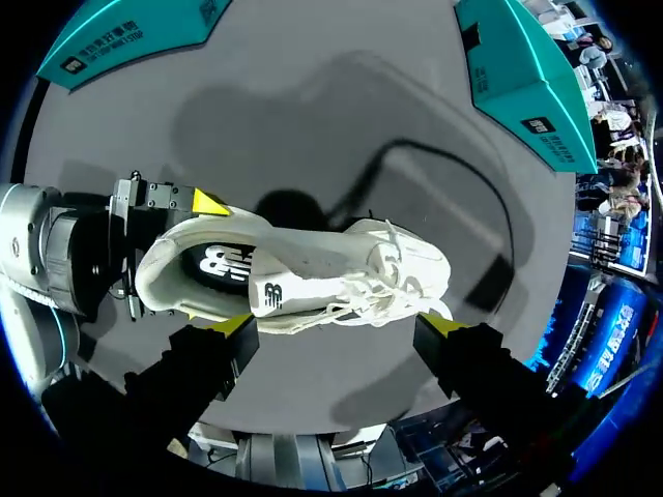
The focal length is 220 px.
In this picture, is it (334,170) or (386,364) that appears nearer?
(334,170)

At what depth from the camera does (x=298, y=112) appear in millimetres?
207

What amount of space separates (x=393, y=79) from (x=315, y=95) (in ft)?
0.348

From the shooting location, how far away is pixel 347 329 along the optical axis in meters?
0.262

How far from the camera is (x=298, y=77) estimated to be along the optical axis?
0.199 m

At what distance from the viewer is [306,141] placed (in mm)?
215

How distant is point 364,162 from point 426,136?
0.096m

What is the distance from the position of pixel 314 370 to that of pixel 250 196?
239mm

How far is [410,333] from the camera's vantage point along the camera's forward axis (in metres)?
0.286

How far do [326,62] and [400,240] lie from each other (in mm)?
223

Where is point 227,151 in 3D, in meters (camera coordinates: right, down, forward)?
(-0.115, -0.091, 0.199)

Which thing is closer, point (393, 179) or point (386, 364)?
point (393, 179)

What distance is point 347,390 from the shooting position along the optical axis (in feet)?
0.931

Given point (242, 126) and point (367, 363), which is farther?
point (367, 363)

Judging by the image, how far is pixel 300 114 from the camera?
0.208 meters

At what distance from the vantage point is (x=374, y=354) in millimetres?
279

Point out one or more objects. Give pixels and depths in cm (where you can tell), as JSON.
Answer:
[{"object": "shoe", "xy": [311, 265]}, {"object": "dark insole", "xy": [223, 265], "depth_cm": 17.7}]

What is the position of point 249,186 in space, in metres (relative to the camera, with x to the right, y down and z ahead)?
(-0.090, -0.053, 0.211)
